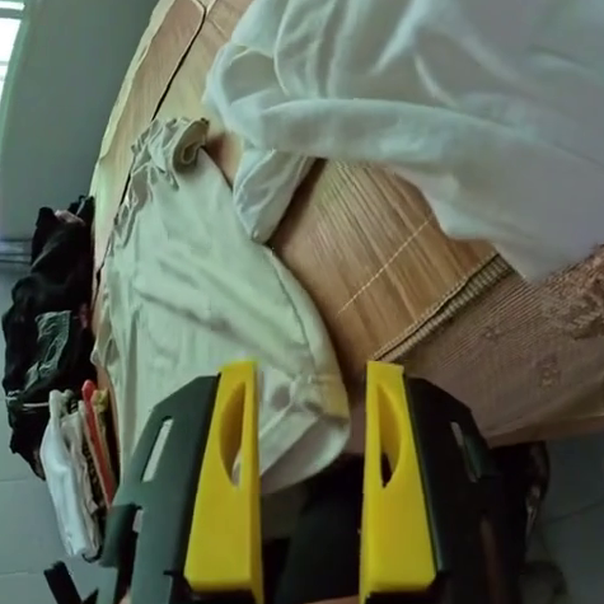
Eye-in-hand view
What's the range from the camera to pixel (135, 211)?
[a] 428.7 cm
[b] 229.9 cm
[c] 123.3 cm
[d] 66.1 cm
d
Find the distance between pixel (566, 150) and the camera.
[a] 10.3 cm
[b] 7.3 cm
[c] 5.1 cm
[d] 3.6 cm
b
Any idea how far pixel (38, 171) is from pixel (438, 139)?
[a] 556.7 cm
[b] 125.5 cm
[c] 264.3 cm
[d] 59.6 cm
c
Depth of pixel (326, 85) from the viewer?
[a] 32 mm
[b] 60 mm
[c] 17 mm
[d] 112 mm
d
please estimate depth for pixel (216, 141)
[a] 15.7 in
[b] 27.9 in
a
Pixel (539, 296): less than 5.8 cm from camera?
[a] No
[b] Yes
a
